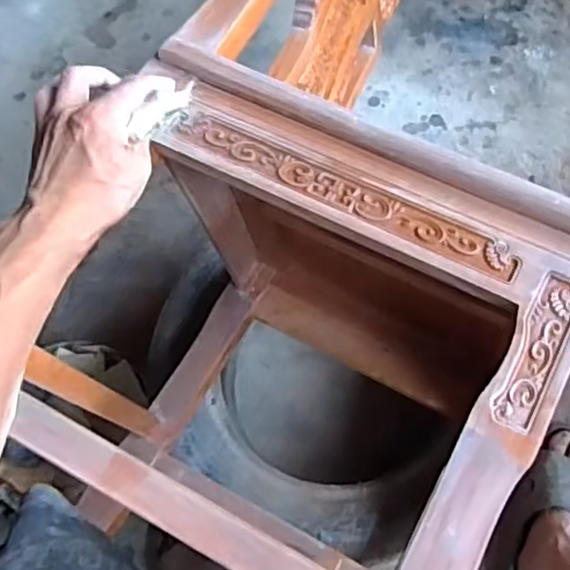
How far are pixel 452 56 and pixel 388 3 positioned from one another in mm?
283

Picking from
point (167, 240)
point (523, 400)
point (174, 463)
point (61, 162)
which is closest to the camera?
point (523, 400)

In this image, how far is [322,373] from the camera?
1.03 metres

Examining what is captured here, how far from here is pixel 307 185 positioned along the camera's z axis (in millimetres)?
485

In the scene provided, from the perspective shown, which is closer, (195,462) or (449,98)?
(195,462)

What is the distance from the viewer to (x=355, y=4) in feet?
2.83

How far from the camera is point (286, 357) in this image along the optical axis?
41.35 inches

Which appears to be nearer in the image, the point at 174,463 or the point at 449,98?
the point at 174,463

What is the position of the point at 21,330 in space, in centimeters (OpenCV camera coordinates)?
(-15.0, 2.6, 39.5)

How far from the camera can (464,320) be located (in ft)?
2.38

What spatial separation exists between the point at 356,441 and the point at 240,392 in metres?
0.20

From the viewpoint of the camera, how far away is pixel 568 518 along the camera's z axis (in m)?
0.82

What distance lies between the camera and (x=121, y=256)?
1151mm

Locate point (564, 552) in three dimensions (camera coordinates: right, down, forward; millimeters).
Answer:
(355, 338, 759)

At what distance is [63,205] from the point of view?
1.431 feet

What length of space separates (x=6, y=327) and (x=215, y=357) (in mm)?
477

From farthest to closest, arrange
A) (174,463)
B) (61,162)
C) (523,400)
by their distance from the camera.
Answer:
(174,463) > (61,162) > (523,400)

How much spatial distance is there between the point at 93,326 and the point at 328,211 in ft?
2.50

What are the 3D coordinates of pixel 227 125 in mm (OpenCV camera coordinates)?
(-43, -131, 518)

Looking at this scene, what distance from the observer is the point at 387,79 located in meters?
1.22

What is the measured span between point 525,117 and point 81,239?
37.98 inches

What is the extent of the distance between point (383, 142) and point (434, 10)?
941 millimetres

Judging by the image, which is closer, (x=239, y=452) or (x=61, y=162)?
(x=61, y=162)
